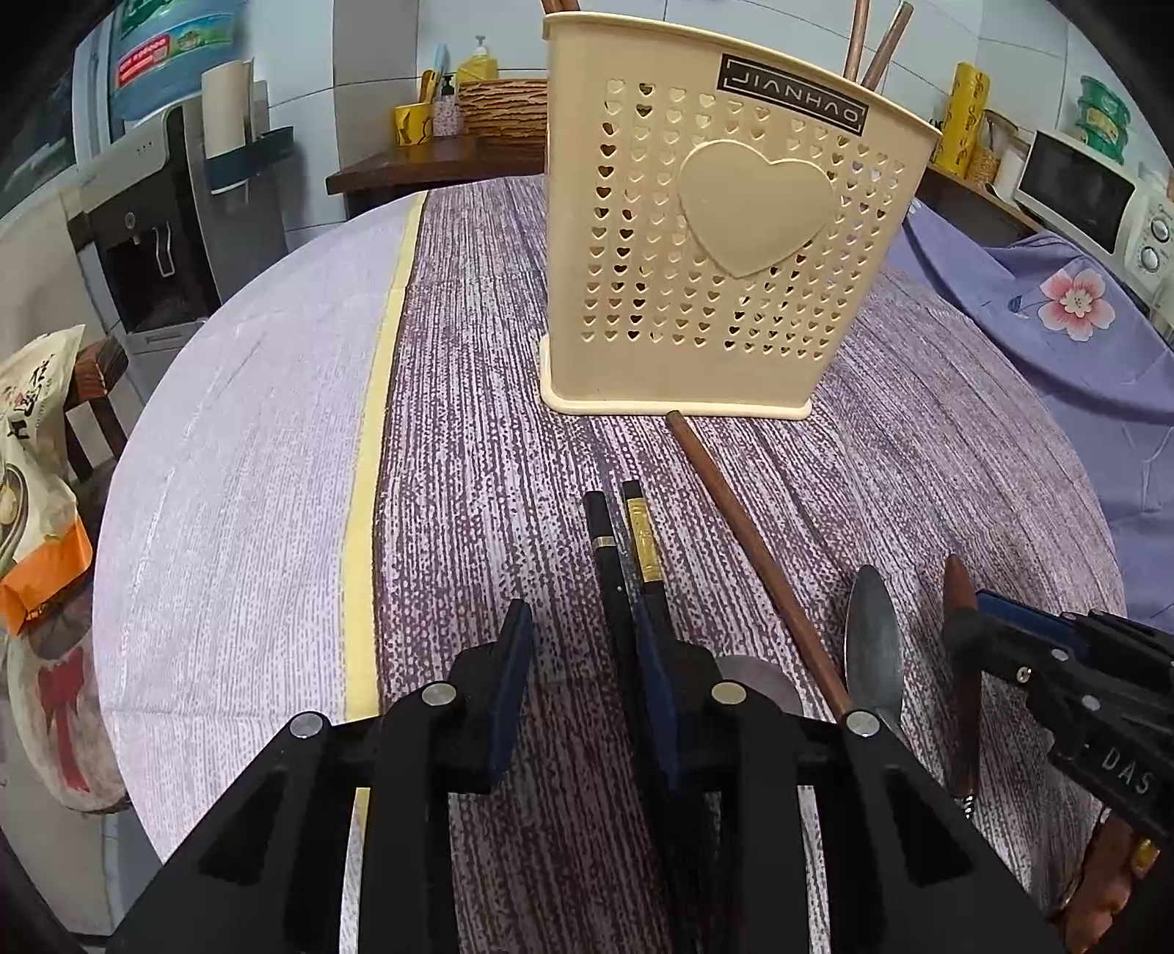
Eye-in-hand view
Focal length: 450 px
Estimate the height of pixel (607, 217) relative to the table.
3 in
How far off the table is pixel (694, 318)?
2 in
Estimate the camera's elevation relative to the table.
5 in
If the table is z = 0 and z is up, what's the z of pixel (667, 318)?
2 in
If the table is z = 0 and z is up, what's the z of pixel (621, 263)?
3 in
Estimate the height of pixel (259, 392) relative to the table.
0 in
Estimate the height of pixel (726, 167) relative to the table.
4 in
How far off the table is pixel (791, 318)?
2 in
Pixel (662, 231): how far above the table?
3 in
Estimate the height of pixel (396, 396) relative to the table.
0 in
